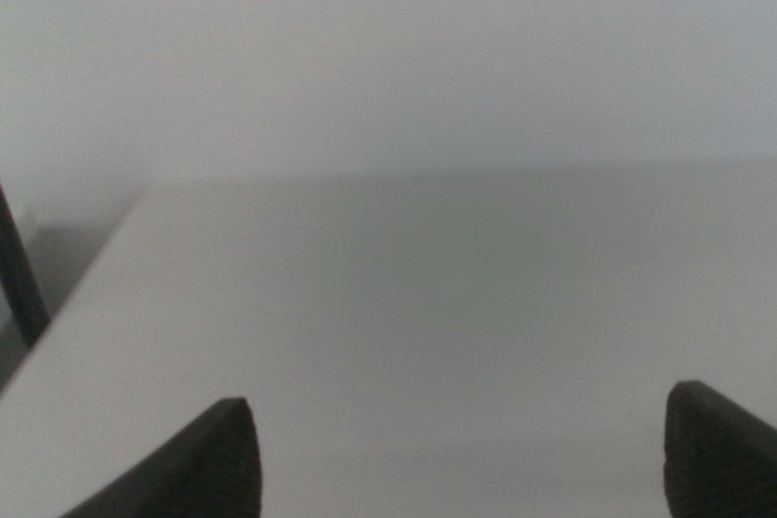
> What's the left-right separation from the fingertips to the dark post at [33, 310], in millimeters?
Left by 252 millimeters
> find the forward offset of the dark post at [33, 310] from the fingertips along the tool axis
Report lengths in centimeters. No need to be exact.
Roughly 27 centimeters
